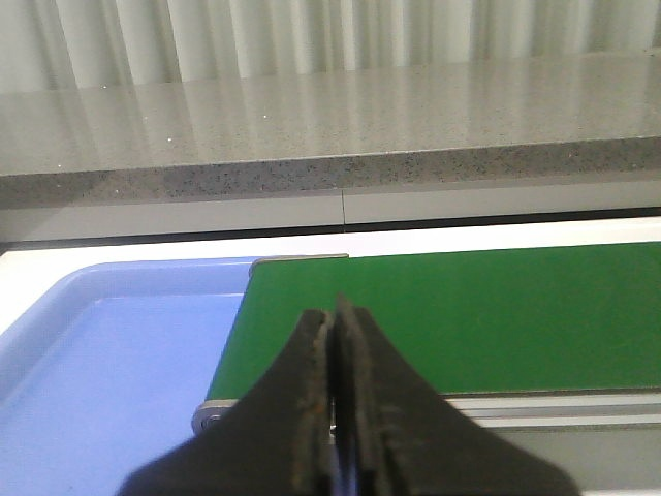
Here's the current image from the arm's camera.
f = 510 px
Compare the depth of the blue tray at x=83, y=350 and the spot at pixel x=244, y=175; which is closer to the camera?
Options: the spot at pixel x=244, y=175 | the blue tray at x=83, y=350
the blue tray at x=83, y=350
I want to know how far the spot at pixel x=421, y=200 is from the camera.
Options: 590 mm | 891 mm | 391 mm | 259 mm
590 mm
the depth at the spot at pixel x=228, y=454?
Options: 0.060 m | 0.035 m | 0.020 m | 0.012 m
0.060 m
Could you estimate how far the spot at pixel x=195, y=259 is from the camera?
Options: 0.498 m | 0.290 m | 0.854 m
0.498 m
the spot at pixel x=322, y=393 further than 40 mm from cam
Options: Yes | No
Yes
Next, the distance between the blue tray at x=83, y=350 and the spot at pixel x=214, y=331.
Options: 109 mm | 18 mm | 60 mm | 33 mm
109 mm
